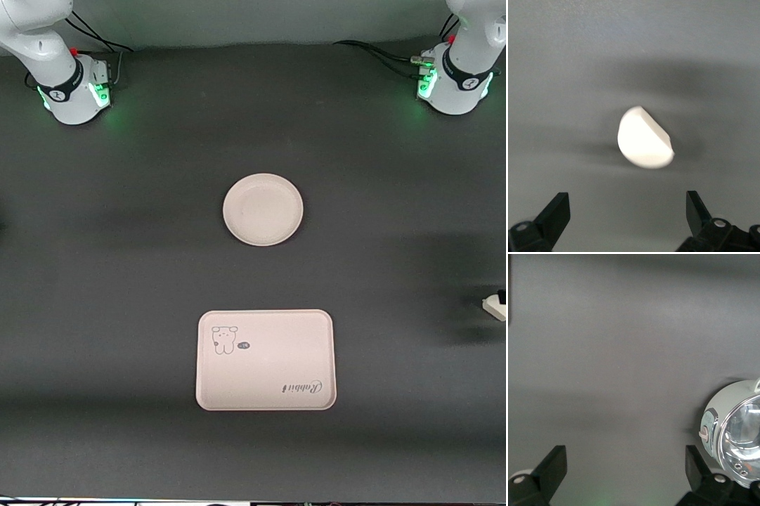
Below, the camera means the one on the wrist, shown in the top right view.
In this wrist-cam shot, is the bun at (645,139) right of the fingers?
yes
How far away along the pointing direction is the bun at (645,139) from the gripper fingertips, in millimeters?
43 millimeters
